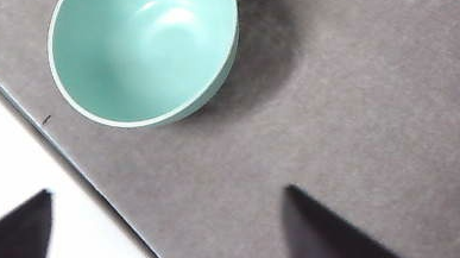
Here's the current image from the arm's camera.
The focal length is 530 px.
The camera is separated from the teal bowl seen at column 144, row 36 by 37cm.
To line up with the teal bowl seen at column 144, row 36, the gripper must shift left.
